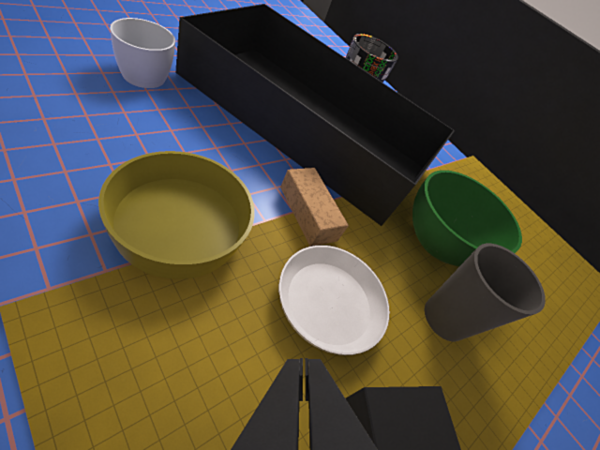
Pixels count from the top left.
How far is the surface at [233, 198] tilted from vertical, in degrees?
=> 12
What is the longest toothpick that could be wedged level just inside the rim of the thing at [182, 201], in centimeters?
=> 12
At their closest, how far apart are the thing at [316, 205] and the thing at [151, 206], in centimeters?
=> 5
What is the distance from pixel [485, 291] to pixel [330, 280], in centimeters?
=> 13
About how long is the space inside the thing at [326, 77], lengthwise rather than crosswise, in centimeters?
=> 32
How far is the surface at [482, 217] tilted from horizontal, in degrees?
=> 70
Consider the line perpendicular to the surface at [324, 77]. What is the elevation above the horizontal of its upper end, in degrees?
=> 0
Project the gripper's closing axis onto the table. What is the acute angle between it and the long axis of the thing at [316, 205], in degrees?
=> 65
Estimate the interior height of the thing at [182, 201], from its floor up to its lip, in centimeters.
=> 3
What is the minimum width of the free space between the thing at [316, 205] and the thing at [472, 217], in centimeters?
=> 8
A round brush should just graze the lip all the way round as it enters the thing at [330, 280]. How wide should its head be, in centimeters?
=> 10
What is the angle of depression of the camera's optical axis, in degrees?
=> 47
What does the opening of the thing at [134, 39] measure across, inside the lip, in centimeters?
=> 6
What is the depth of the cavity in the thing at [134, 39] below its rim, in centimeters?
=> 5
